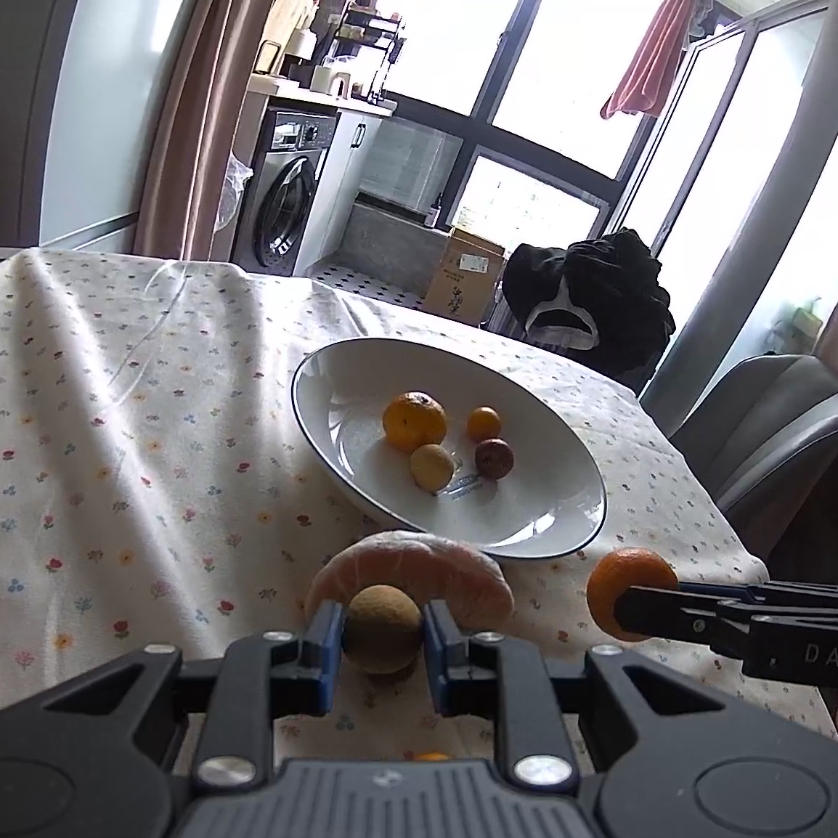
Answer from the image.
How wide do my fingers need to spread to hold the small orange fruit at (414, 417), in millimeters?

39 millimeters

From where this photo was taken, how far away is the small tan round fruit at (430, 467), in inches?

12.6 inches

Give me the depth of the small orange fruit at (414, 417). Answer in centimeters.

33.2 centimeters

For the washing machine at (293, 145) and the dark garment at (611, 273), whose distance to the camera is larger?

The washing machine

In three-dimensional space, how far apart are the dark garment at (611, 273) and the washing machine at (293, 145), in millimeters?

1120 millimeters

